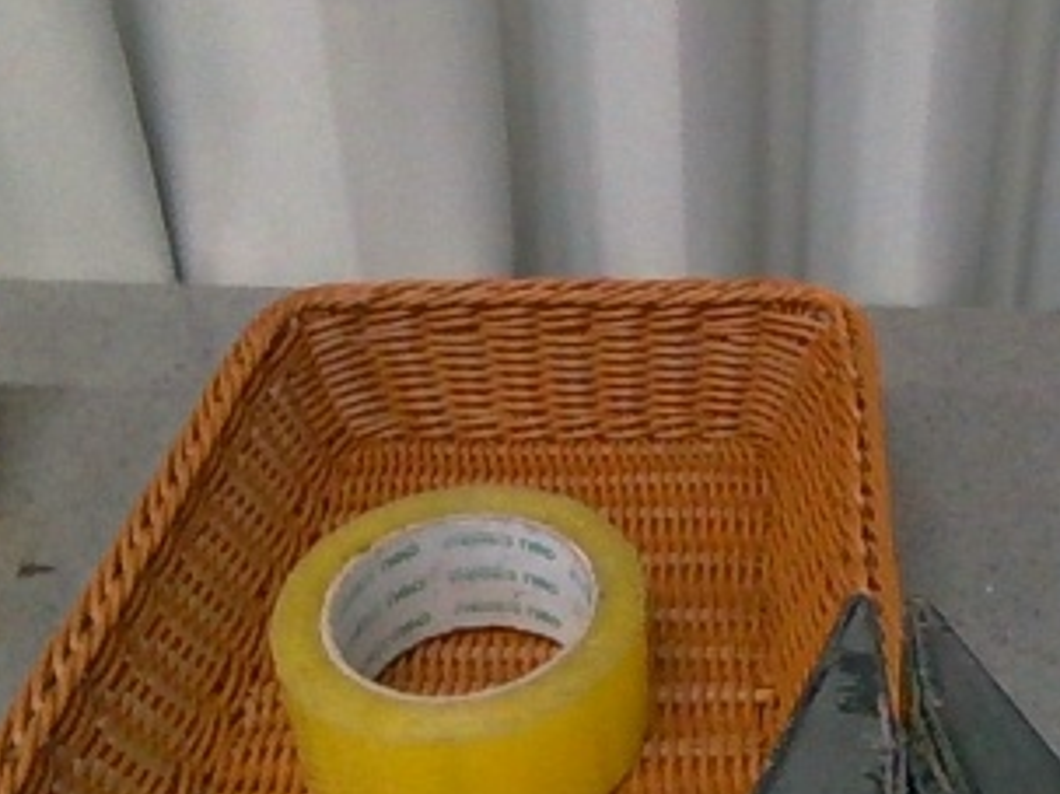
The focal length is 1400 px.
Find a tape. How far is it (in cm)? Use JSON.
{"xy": [467, 774], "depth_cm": 37.5}
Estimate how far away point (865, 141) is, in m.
0.677
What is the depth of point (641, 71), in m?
0.649
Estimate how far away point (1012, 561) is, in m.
0.530
